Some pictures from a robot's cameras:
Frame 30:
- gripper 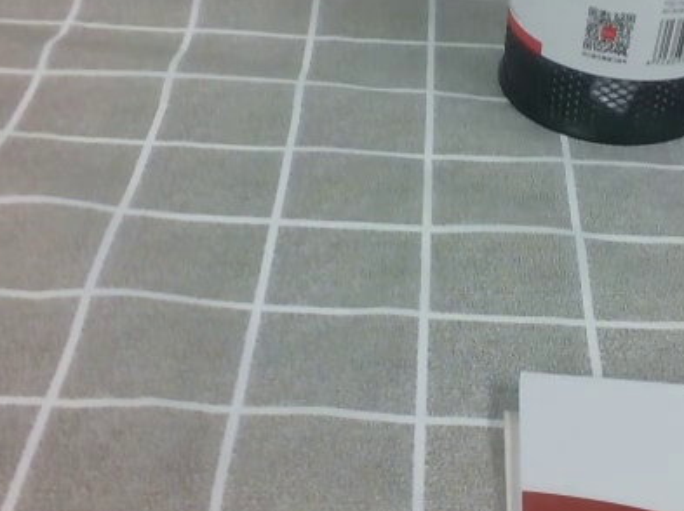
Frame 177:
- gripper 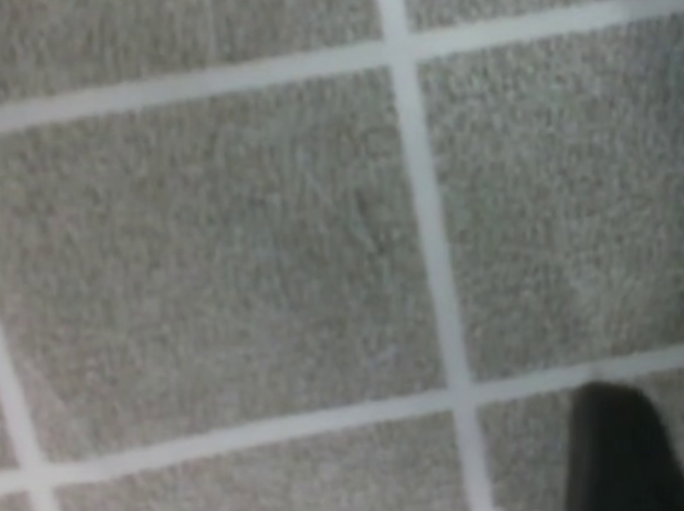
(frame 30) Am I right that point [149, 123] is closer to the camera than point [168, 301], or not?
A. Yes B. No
B. No
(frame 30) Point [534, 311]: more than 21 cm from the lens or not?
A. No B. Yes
B. Yes
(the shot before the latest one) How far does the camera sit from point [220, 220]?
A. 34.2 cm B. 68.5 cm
A. 34.2 cm
